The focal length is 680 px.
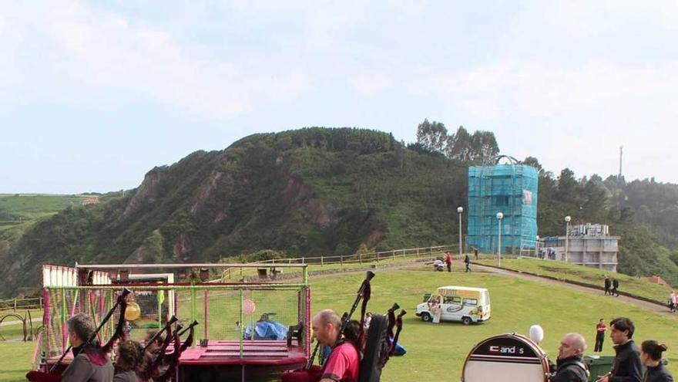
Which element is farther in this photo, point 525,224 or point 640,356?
point 525,224

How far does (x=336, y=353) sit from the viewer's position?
202 inches

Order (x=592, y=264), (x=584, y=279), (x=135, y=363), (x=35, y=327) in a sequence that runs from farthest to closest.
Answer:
1. (x=592, y=264)
2. (x=584, y=279)
3. (x=35, y=327)
4. (x=135, y=363)

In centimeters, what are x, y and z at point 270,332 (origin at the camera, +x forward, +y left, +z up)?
(1545, 157, -324)

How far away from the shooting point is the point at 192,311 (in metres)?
11.8

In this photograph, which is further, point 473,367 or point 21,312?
point 21,312

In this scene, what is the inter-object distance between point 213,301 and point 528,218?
50936 mm

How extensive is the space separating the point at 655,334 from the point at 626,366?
73.7 ft

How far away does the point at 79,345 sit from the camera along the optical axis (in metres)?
5.49

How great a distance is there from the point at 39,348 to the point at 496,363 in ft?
26.8

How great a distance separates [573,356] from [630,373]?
954mm

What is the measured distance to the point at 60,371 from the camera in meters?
10.5

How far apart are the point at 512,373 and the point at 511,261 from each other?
43663mm

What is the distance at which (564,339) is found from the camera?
6527mm

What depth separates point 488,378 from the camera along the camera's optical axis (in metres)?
7.30

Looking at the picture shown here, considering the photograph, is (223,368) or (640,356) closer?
(640,356)

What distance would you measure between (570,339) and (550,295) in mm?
30483

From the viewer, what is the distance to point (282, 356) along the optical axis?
12.2 metres

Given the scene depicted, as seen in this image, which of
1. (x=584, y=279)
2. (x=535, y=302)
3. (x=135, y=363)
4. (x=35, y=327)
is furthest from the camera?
(x=584, y=279)

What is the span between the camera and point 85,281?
1385 centimetres

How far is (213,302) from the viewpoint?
24.1m

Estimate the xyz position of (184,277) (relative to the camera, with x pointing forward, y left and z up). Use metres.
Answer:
(29.75, 6.79, -3.79)

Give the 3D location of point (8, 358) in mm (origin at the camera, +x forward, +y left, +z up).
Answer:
(18219, 8908, -4501)
